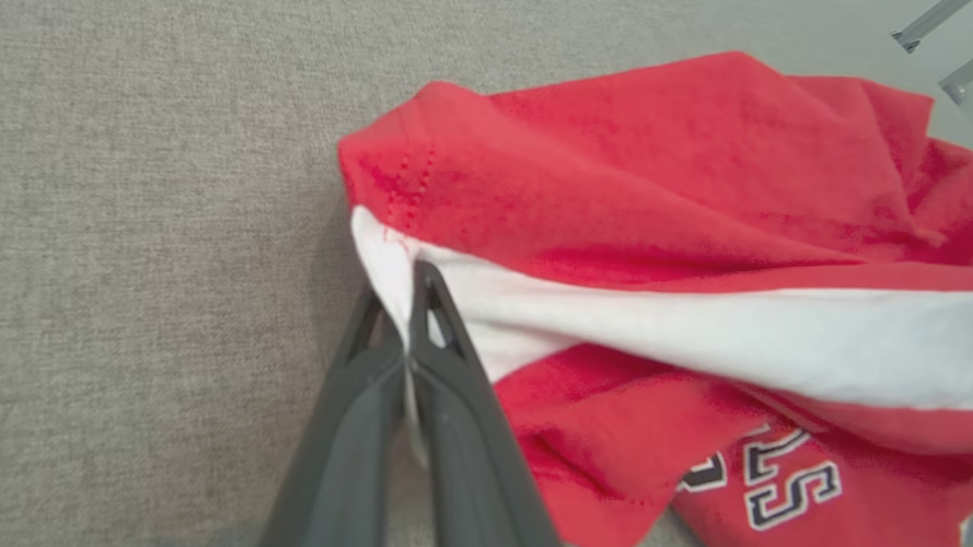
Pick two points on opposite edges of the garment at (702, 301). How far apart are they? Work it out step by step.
Real size ≈ 14.3 cm
Edges: (702, 58), (702, 538)
Size in pixels = 538 - 58 = 480 px
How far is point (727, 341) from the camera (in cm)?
12.8
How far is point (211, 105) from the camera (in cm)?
15.4
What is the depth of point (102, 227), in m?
0.126
